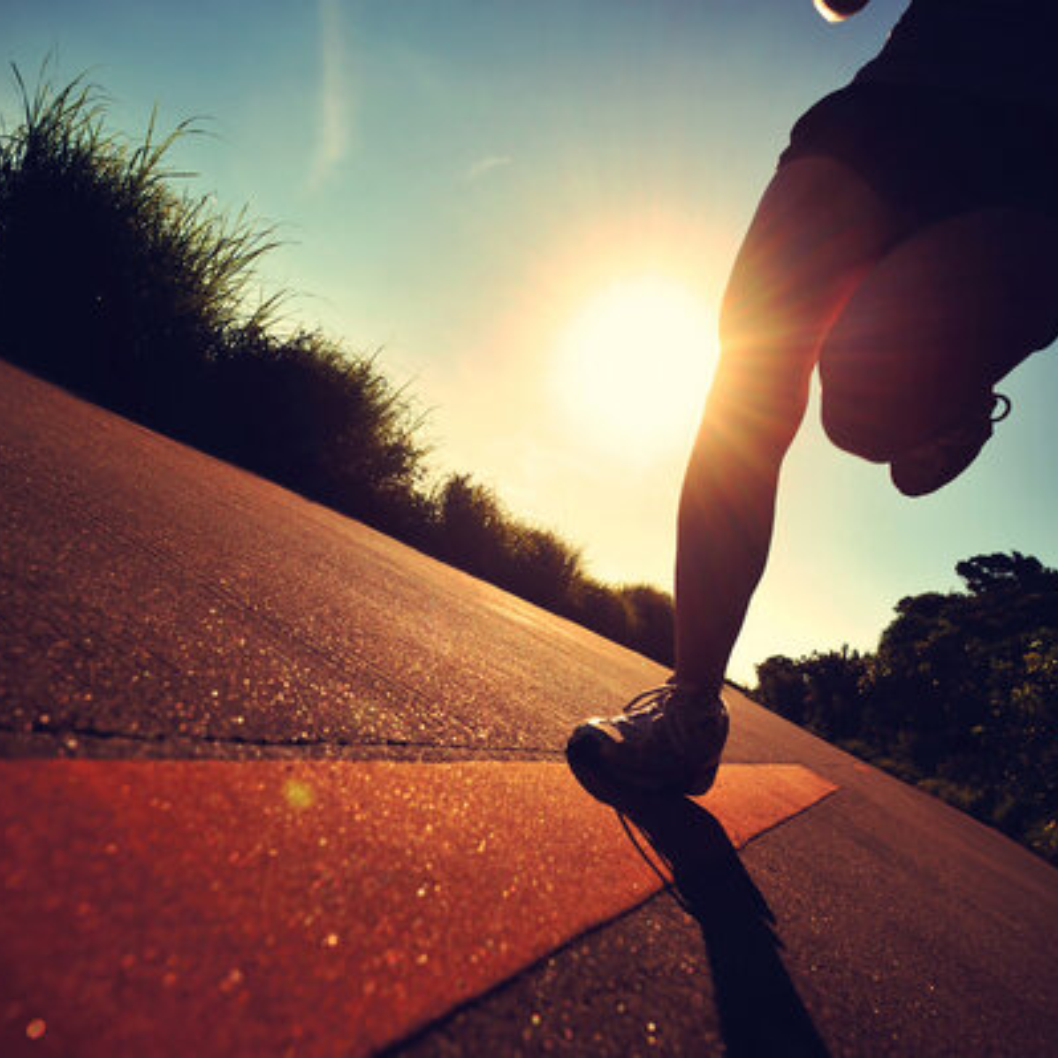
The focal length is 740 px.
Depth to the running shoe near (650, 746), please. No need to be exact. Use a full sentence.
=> In camera coordinates, the running shoe near (650, 746) has a depth of 0.88 m.
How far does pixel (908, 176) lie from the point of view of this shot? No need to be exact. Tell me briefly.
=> Measured from the camera, pixel (908, 176) is 0.88 m away.
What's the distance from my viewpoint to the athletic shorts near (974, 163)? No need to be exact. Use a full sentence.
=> The picture puts the athletic shorts near (974, 163) at a depth of 0.87 m.
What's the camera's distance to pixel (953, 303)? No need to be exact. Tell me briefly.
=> The picture puts pixel (953, 303) at a depth of 0.91 m.
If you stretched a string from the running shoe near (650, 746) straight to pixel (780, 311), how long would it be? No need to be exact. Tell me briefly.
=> Straight-line distance, the running shoe near (650, 746) to pixel (780, 311): 0.56 m.
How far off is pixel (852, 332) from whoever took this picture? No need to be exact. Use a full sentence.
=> The distance between the camera and pixel (852, 332) comes out to 0.96 m.
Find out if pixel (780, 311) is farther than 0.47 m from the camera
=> yes
